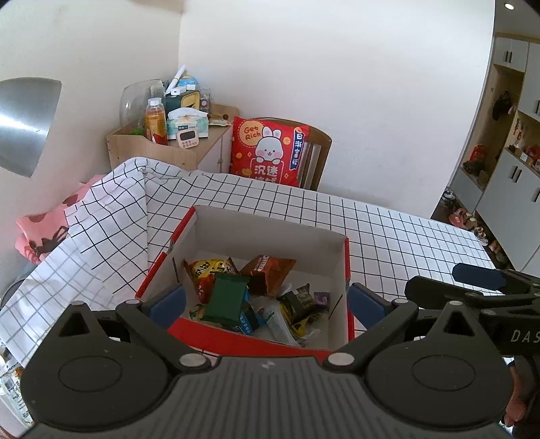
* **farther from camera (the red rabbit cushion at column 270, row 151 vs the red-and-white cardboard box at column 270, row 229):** red rabbit cushion
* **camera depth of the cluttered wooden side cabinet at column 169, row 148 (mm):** 690
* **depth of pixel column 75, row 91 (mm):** 476
